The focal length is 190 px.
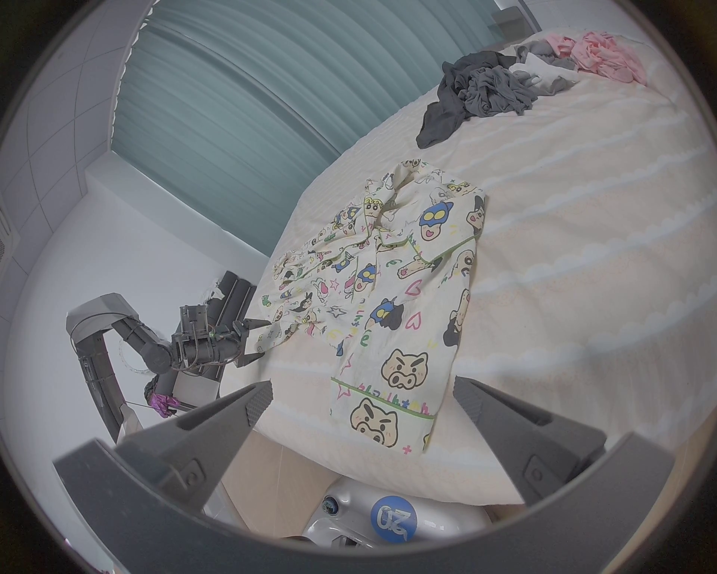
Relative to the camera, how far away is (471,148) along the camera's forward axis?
0.278 meters

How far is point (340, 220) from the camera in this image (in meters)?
0.424

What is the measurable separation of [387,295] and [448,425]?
0.160 m

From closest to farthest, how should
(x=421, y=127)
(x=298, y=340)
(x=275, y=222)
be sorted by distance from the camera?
1. (x=298, y=340)
2. (x=421, y=127)
3. (x=275, y=222)

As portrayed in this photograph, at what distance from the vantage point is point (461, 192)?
0.240 metres

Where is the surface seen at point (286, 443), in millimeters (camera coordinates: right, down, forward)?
(-119, 260, 258)

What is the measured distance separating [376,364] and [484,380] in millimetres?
109

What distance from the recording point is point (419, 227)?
0.243 m

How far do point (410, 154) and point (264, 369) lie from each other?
641mm

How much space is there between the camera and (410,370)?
0.572 ft

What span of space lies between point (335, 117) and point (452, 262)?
5.112ft

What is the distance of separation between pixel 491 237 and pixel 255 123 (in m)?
1.841

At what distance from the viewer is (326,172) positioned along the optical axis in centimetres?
116.4

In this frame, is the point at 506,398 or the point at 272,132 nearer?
the point at 506,398

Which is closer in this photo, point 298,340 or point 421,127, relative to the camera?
point 298,340

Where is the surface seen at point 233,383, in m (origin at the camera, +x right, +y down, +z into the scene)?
(-0.404, 0.312, 0.517)

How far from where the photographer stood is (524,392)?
0.349ft

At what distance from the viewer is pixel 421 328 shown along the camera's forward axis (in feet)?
0.613

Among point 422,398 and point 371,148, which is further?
point 371,148

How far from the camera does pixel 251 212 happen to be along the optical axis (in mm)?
1878

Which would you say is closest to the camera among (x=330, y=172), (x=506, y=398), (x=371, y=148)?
(x=506, y=398)

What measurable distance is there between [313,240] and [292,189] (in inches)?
58.37

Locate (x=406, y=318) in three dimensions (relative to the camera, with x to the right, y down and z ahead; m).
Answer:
(0.051, 0.034, 0.203)
